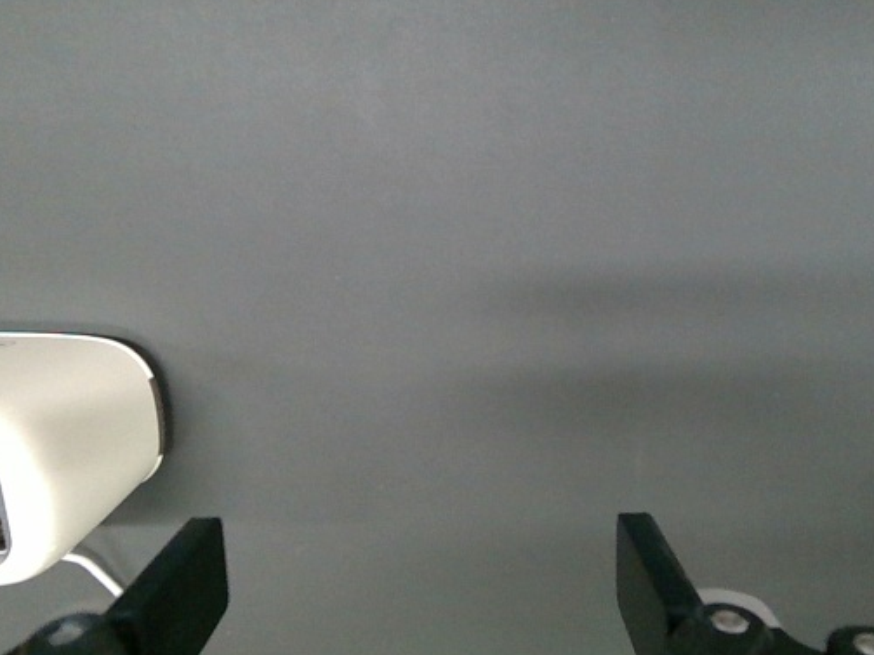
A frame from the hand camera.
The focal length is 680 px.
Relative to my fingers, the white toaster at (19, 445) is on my left.
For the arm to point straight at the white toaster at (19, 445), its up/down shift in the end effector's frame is 4.8 centimetres down.
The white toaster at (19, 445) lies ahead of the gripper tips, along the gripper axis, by 25.1 centimetres.
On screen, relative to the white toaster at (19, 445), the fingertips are lower.
